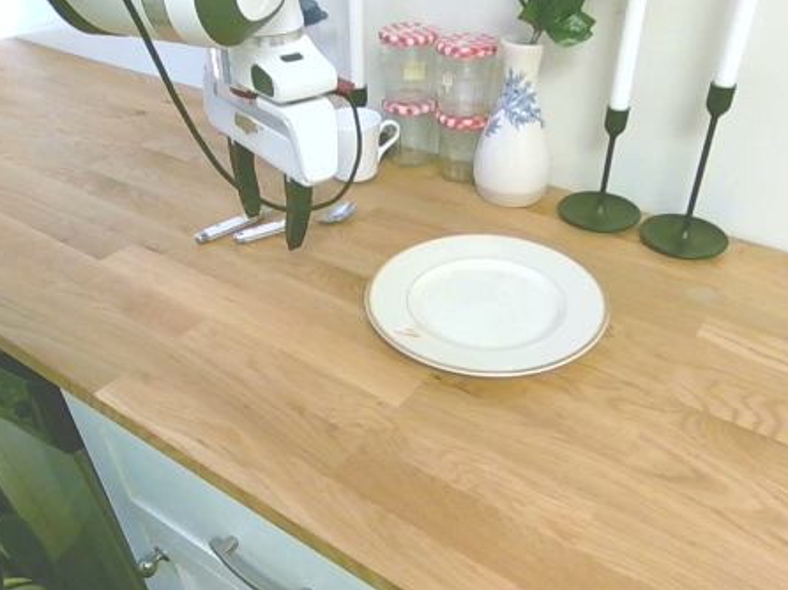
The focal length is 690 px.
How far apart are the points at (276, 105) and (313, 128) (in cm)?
3.8
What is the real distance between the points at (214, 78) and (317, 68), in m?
0.148
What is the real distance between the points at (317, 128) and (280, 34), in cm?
8.6
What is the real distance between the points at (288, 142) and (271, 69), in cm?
6.6
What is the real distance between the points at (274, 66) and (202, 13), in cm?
10.3
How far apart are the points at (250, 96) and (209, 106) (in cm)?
11.2
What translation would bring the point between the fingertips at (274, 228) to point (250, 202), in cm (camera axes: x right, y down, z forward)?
-3.0, -3.1, 0.9
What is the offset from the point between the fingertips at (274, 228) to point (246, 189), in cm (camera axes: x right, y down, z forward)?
-3.1, -4.3, -0.2
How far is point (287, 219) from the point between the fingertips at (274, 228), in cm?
5.9
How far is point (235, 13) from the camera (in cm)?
51.9
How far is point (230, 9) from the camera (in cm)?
51.5
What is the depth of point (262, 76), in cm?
60.6
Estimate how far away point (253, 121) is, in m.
0.679
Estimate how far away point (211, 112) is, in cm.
74.2
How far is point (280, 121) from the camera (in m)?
0.645
